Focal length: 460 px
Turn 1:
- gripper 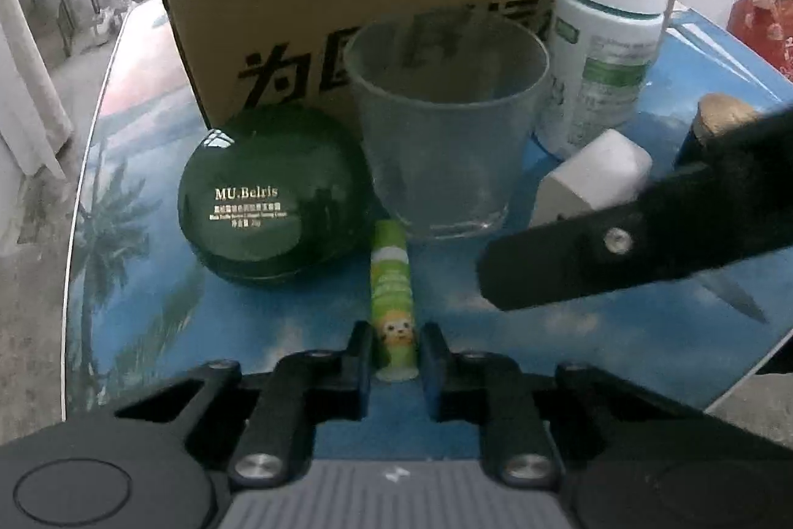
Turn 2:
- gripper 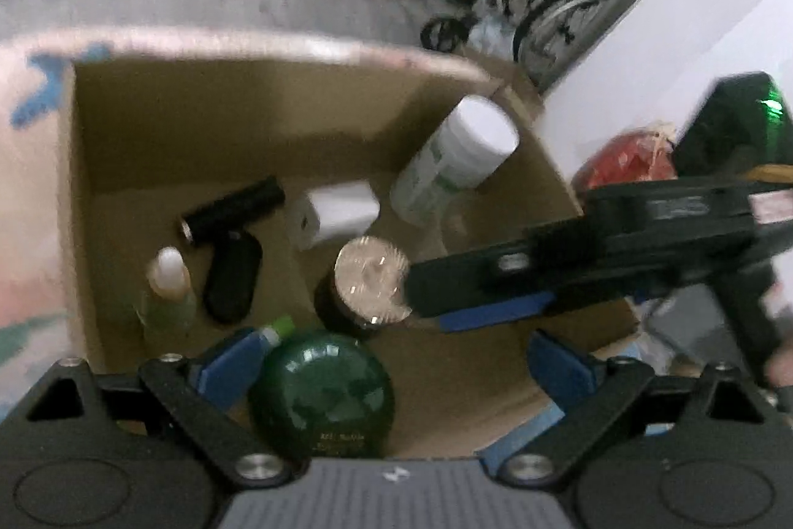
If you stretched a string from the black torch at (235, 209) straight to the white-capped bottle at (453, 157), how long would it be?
Straight-line distance, the black torch at (235, 209) to the white-capped bottle at (453, 157): 16.3 cm.
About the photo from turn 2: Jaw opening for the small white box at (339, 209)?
The small white box at (339, 209) is roughly 3.9 cm across.
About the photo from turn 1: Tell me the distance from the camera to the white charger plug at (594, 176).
The distance from the camera to the white charger plug at (594, 176) is 16.3 cm.
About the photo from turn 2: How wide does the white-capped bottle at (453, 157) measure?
The span of the white-capped bottle at (453, 157) from edge to edge is 5.3 cm.
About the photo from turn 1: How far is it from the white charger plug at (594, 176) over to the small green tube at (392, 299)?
Measured point to point, the white charger plug at (594, 176) and the small green tube at (392, 299) are 8.8 cm apart.
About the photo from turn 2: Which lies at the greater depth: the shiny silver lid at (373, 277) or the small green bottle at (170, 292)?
Out of the shiny silver lid at (373, 277) and the small green bottle at (170, 292), the one further from the camera is the shiny silver lid.
